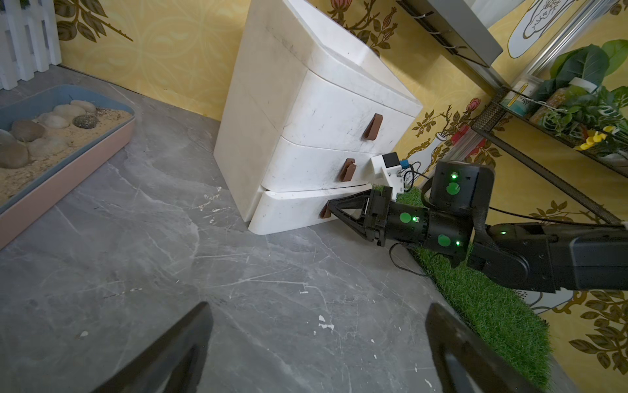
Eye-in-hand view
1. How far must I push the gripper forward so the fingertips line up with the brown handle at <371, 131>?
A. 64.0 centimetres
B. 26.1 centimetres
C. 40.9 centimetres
B
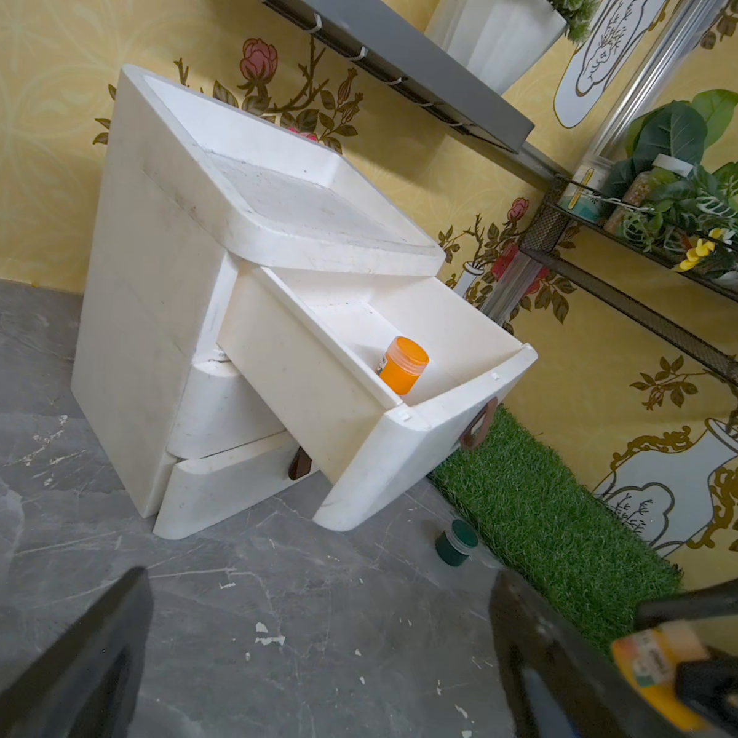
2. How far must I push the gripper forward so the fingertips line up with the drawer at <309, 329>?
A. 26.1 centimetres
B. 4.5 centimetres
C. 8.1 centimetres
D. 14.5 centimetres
D
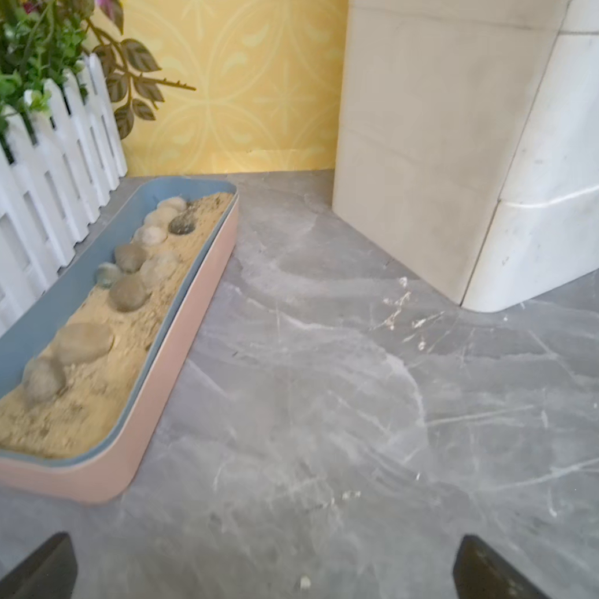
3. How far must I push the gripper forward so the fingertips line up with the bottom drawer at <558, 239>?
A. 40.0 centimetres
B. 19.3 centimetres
B
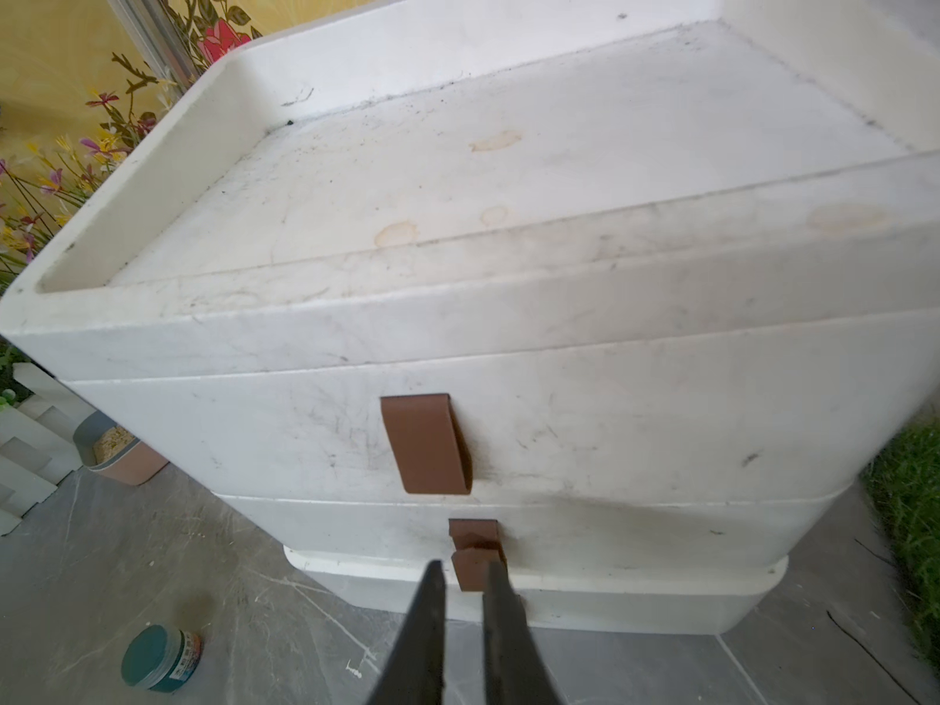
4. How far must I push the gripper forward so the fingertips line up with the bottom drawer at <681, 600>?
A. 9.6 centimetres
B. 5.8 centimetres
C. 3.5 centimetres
B
